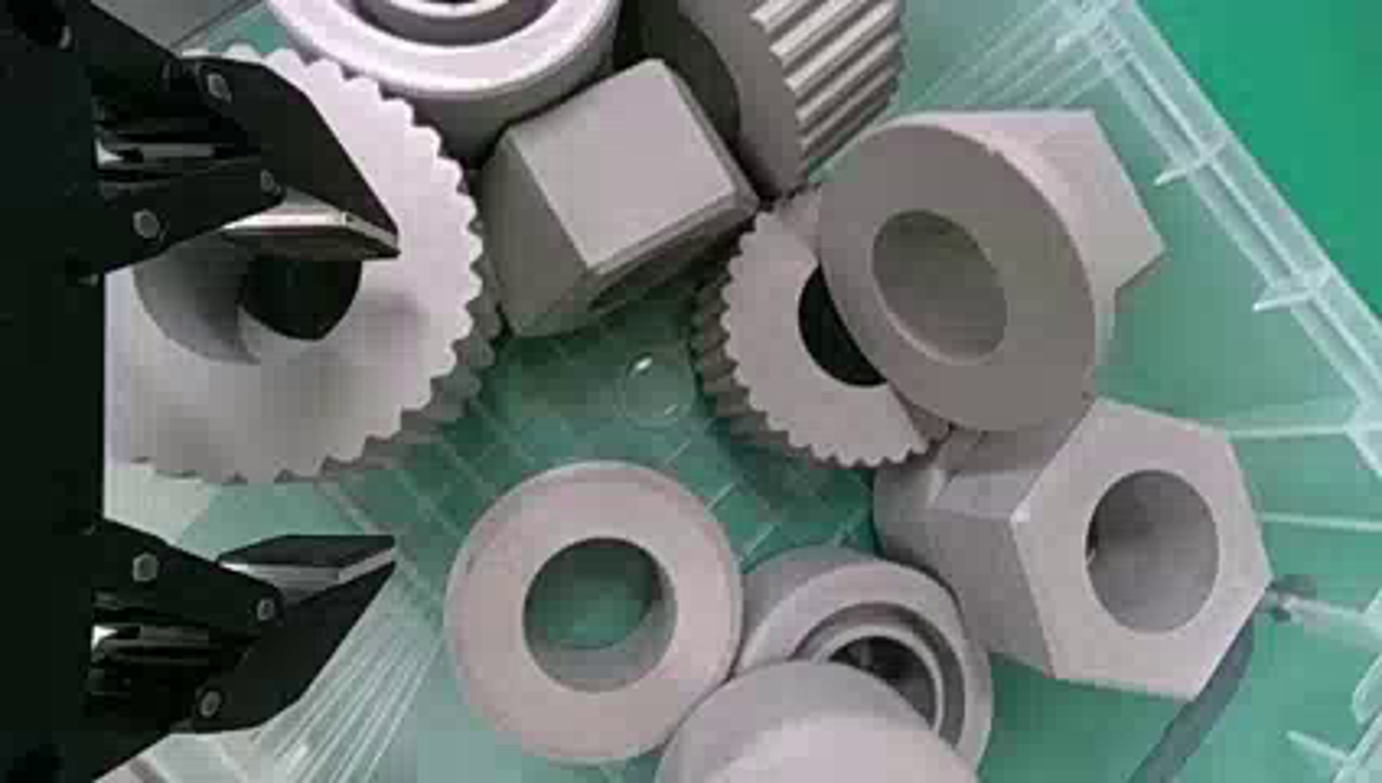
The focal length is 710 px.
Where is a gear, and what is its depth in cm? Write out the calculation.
Pixel: (813, 409)
Opposite edges: (740, 251), (840, 464)
Size in pixels = sqrt((840 - 740)^2 + (464 - 251)^2) = 235 px
Real size: about 8.3 cm
Distance = focal length * real size / size in pixels = 710 * 8.3 / 235 = 25.1 cm
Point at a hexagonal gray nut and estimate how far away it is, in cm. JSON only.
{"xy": [617, 190], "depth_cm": 20.2}
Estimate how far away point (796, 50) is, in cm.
20.3
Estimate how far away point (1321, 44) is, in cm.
38.5
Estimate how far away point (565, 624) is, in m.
0.285
